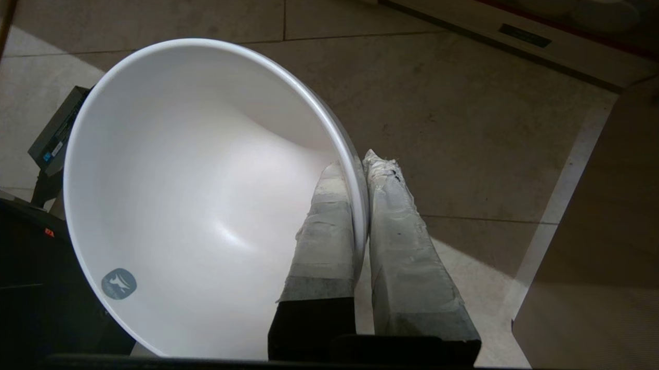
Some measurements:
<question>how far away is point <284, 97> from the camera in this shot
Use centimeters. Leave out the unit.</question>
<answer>13.2</answer>
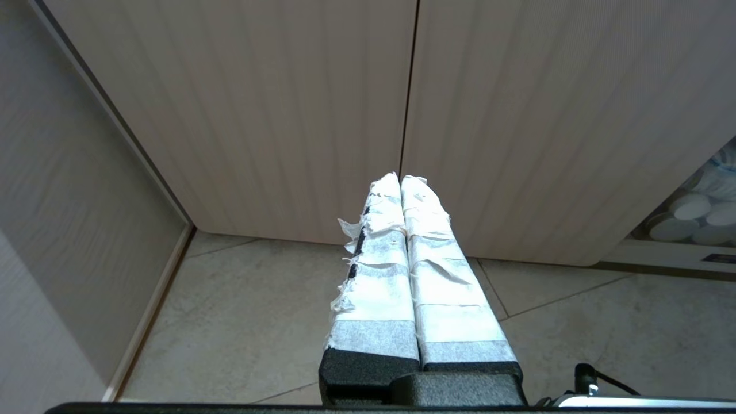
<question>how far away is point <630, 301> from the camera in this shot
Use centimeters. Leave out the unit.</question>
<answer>78.5</answer>
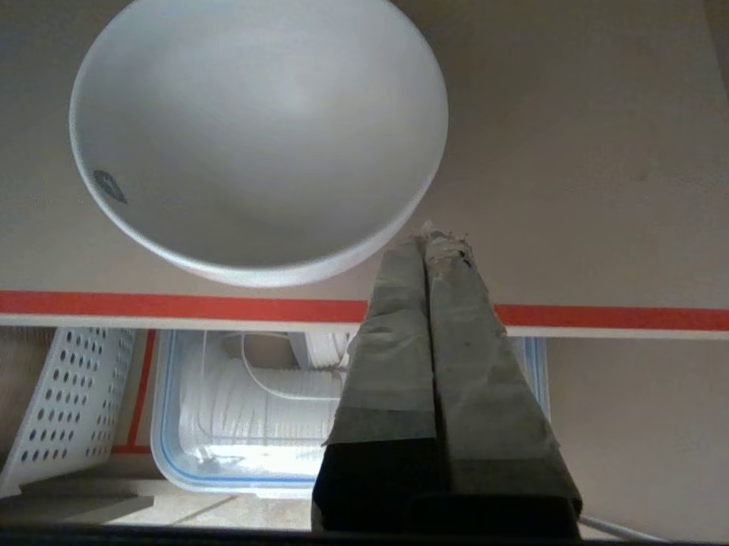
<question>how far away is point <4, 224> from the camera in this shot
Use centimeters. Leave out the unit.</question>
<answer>20.5</answer>
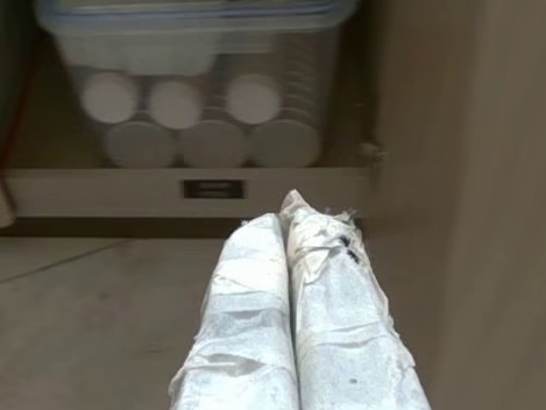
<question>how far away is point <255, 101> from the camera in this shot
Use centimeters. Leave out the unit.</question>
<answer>77.9</answer>
